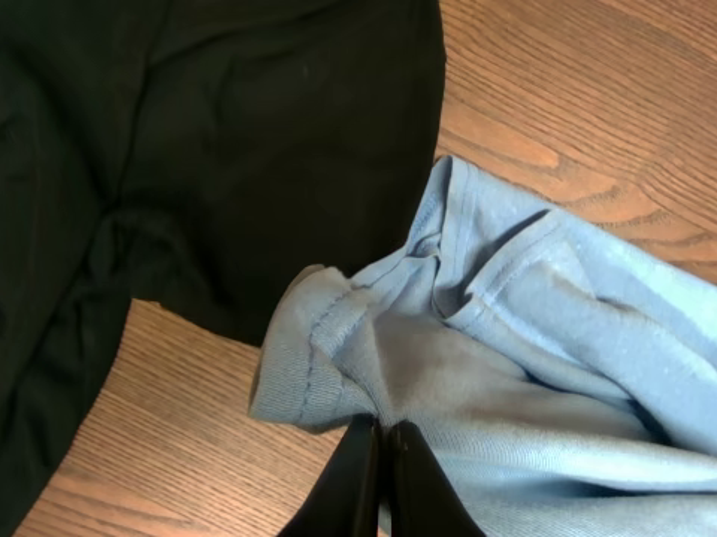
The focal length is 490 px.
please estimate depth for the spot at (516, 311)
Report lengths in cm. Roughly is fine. 26cm
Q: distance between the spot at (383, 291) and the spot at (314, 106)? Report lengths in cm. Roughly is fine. 11cm
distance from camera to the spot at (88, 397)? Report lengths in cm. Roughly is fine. 28cm
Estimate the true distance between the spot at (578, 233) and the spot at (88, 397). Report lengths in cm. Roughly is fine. 29cm
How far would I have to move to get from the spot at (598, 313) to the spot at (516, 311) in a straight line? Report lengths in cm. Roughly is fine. 4cm
